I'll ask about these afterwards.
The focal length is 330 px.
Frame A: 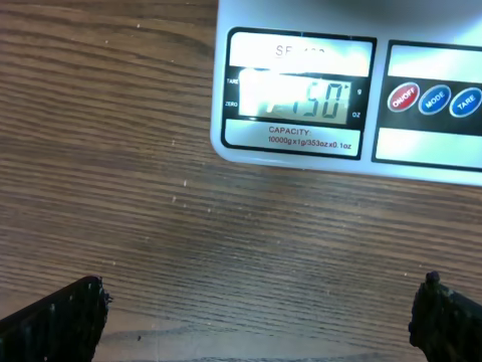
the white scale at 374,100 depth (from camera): 14.8 centimeters.
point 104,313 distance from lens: 10.1 centimeters.
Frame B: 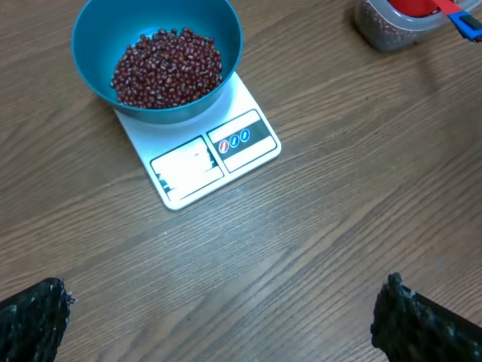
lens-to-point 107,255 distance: 34.8 centimeters.
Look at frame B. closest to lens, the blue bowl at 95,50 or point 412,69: The blue bowl at 95,50.
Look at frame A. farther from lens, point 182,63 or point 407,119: Point 182,63.
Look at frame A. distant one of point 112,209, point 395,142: Point 112,209.
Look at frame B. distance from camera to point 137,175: 37.8 centimeters.
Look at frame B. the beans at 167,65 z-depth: 35.8 centimeters.
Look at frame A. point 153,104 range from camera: 18.0 centimeters.
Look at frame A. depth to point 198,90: 17.6 centimeters.
